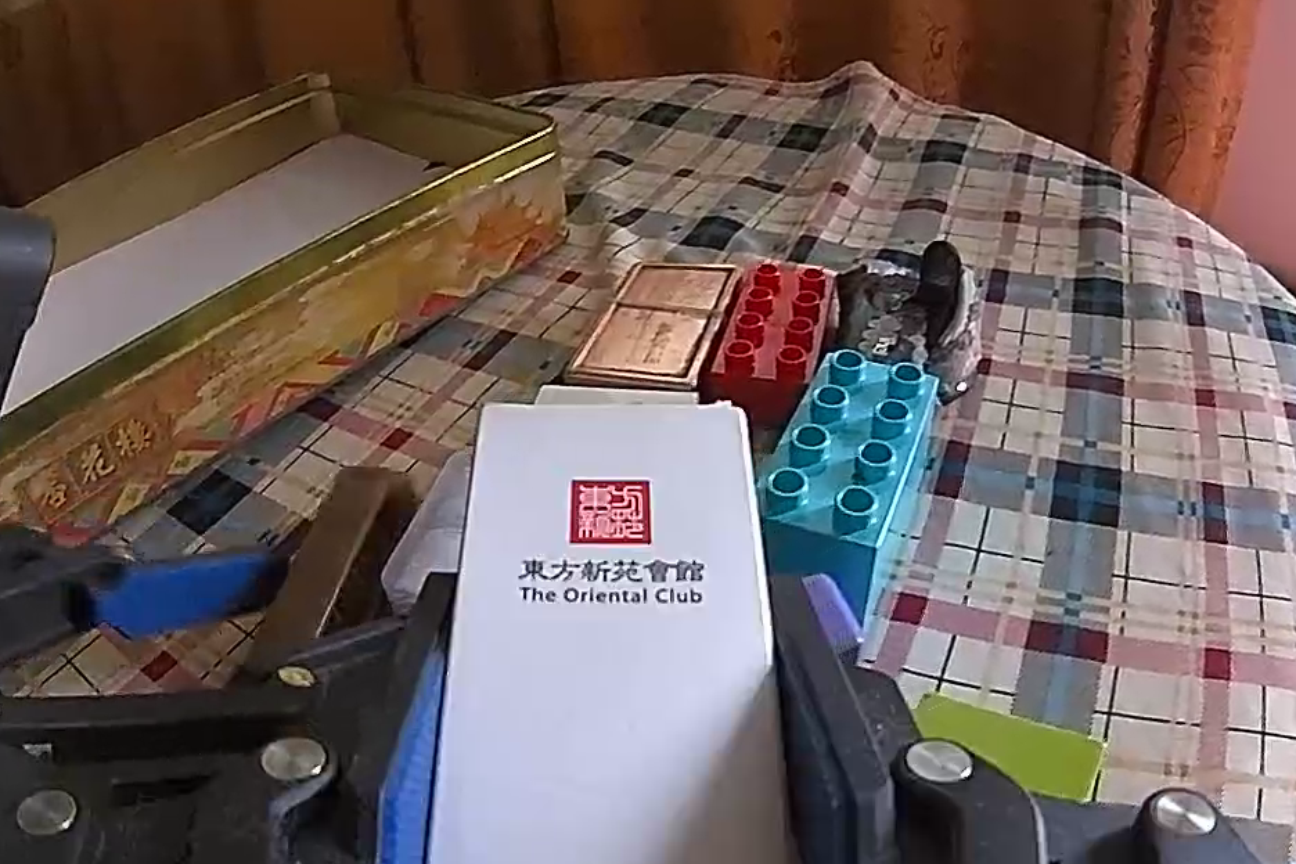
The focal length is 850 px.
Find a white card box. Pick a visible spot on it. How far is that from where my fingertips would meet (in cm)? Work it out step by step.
Where the fingertips would meet: at (615, 613), depth ≈ 12.9 cm
White card box: at (612, 644), depth ≈ 9.9 cm
Forward = object depth − fingertip depth = 9.9 − 12.9 = -3.0 cm
Right of the fingertips ≈ -0.1 cm
Down from the fingertips ≈ -0.5 cm
Distance = √(forward² + right² + down²) = √((-3.0)² + (-0.1)² + (-0.5)²) = 3.0 cm
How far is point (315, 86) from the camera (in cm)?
43.3
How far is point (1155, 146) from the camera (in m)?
0.561
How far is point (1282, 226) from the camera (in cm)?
66.7
